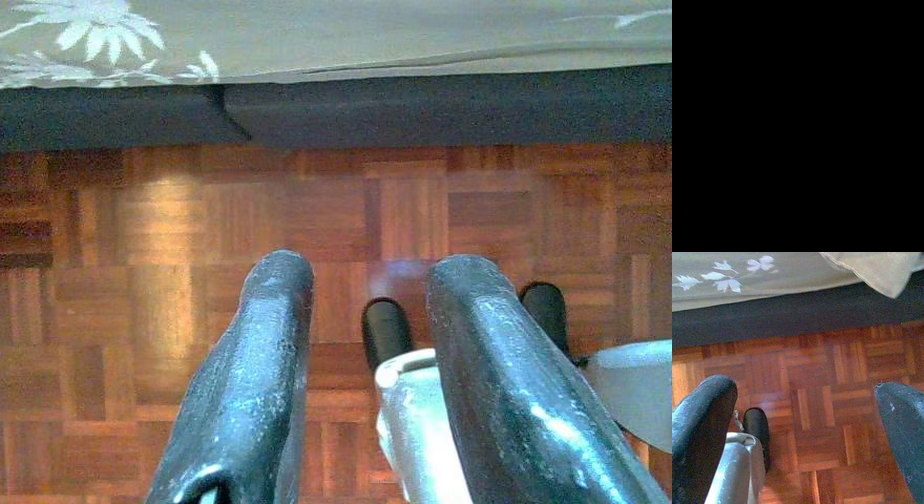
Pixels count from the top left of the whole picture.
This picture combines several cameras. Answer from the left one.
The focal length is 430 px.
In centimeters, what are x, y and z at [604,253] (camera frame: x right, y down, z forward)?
(41.6, 0.5, 64.7)

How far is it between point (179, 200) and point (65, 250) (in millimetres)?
206

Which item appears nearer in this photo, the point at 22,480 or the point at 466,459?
the point at 466,459

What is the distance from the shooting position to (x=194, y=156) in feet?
2.17

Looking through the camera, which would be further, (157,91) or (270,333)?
(157,91)

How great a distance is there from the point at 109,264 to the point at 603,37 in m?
0.71

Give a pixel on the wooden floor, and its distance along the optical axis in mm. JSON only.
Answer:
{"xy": [156, 274], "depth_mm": 676}

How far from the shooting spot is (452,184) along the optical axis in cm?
65.5

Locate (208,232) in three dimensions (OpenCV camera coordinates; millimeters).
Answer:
(-209, -28, 672)

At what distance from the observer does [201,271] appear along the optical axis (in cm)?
67.5

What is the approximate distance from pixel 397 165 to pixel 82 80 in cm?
43.0

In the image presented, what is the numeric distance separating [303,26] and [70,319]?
0.63 metres

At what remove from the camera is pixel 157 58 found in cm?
33.5

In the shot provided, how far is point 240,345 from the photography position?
63 mm

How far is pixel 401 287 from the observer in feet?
2.20

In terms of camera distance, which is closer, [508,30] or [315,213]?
[508,30]

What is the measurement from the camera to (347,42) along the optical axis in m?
0.32

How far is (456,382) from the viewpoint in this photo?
0.08 metres
